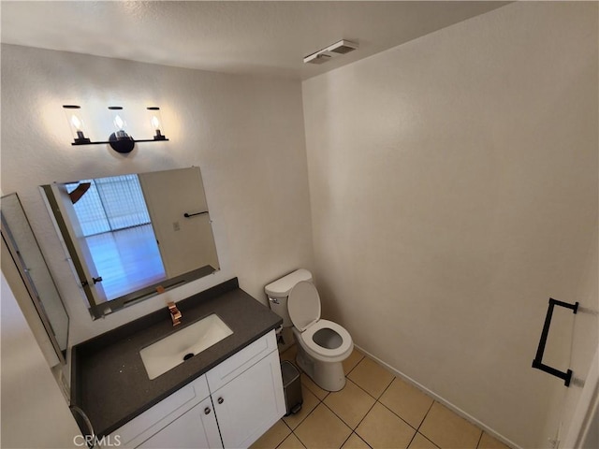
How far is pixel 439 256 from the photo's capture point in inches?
63.1

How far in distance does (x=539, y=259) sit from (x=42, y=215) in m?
2.39

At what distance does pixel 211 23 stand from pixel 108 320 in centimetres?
160

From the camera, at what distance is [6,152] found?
1.10m

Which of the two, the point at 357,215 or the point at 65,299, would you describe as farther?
the point at 357,215

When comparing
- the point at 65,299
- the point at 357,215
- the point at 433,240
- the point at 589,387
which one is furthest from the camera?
the point at 357,215

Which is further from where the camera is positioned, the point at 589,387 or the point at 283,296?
the point at 283,296

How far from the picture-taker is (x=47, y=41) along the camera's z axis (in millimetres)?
1054

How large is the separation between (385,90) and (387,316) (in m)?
1.65

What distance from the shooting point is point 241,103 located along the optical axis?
5.77ft

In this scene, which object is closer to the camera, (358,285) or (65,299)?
(65,299)

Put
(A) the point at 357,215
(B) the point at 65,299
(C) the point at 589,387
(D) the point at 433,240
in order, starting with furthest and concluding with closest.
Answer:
(A) the point at 357,215
(D) the point at 433,240
(B) the point at 65,299
(C) the point at 589,387

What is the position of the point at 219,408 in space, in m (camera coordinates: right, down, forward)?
(-0.45, 1.02, 1.42)

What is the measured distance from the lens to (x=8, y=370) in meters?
0.46

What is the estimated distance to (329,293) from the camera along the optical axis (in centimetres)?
248

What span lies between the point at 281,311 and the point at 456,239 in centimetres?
139

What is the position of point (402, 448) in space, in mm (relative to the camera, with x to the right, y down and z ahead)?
(668, 1449, 1646)

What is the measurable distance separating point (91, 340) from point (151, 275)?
0.44 meters

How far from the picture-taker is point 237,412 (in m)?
1.51

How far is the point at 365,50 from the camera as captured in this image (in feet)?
4.83

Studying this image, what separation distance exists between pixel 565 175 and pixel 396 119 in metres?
0.85

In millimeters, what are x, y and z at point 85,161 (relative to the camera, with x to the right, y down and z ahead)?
(-1072, -317, 1276)

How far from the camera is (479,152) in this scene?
51.3 inches
